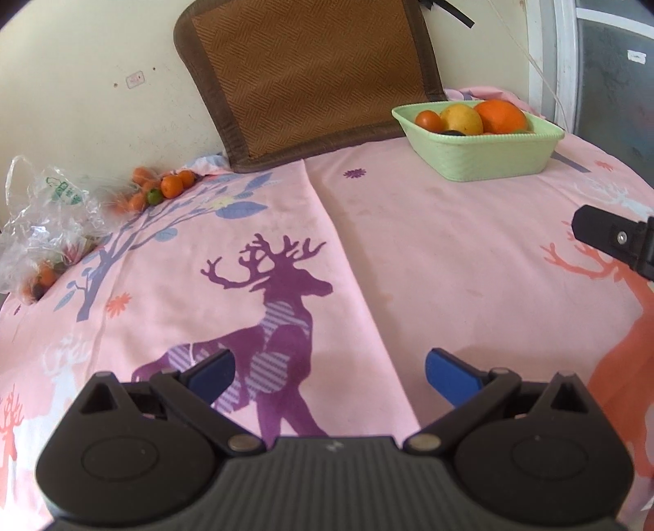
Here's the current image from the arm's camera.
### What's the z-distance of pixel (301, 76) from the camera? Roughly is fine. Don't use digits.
forty centimetres

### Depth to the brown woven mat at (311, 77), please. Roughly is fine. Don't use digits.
forty centimetres

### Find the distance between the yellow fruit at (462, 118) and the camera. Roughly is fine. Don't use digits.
twenty-seven centimetres

